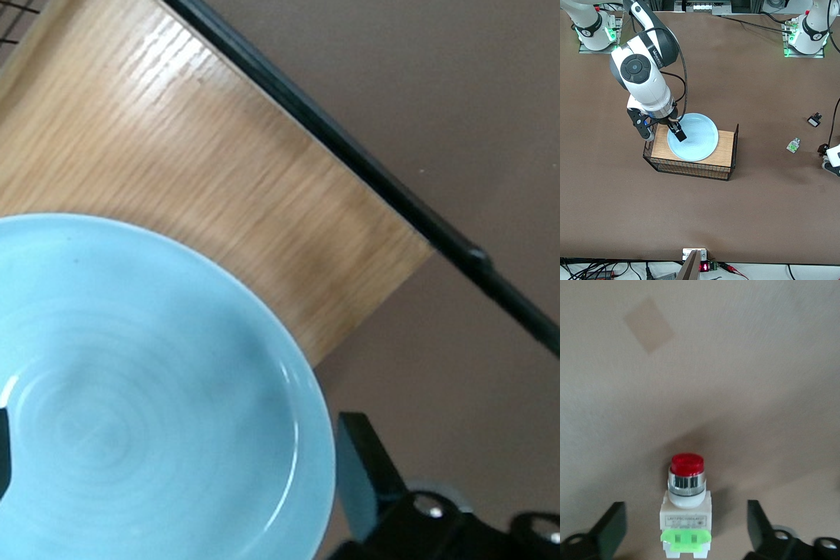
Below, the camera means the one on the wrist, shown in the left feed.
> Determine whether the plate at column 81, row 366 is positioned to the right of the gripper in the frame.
no
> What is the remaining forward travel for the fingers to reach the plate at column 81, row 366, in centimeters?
4.5 cm
